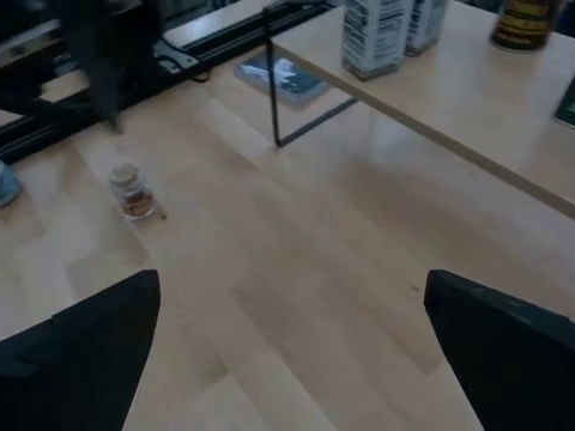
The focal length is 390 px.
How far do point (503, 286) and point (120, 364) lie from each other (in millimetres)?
394

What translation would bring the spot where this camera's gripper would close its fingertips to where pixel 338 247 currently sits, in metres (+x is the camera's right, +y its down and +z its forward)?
(0.052, 0.015, 0.313)

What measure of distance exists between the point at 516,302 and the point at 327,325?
29.5cm

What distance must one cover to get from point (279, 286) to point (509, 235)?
248mm

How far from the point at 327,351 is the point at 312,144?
281 mm

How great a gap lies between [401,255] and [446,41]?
0.714 ft

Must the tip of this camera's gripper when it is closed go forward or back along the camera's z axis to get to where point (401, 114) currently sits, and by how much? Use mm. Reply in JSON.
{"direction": "forward", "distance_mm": 222}

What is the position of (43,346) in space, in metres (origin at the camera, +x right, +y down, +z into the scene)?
(-0.039, 0.021, 0.059)

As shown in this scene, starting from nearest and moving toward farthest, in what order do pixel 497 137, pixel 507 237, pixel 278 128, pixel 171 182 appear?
pixel 497 137
pixel 507 237
pixel 171 182
pixel 278 128

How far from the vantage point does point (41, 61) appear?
20.8 centimetres

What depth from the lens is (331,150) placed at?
20.52 inches

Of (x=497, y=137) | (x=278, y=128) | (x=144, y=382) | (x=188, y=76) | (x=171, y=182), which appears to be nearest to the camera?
(x=497, y=137)

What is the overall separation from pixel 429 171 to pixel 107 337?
471 millimetres

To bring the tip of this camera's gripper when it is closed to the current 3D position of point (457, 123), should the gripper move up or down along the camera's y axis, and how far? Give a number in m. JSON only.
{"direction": "up", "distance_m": 0.091}

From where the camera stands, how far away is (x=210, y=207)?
18.33 inches

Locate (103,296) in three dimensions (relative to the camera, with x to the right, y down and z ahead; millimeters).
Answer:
(-40, 18, 81)

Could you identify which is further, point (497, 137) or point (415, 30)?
point (415, 30)

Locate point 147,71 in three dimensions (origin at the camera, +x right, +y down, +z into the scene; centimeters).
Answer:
(-22.8, -23.6, 61.5)

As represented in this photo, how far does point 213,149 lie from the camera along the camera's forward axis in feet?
1.747

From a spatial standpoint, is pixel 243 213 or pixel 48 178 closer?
pixel 243 213

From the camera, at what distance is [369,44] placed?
0.335 meters

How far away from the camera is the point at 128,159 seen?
52.9 cm

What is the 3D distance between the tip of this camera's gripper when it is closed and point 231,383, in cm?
26.5

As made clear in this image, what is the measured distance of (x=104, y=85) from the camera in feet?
0.620

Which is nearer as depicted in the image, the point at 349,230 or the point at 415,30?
the point at 415,30

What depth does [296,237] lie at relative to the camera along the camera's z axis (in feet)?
1.419

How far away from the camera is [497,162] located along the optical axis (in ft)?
0.942
